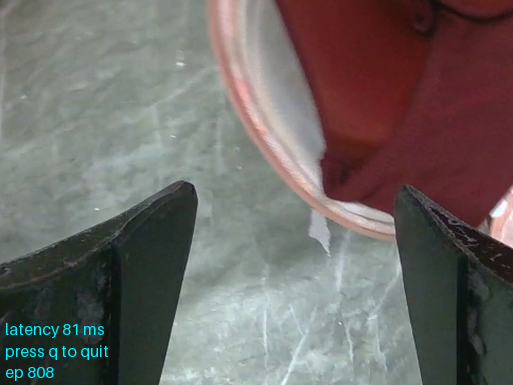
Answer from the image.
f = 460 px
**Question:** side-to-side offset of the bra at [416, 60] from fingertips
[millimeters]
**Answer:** Looks like 47 millimetres right.

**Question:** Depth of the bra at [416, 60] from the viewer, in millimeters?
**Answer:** Maybe 184 millimetres.

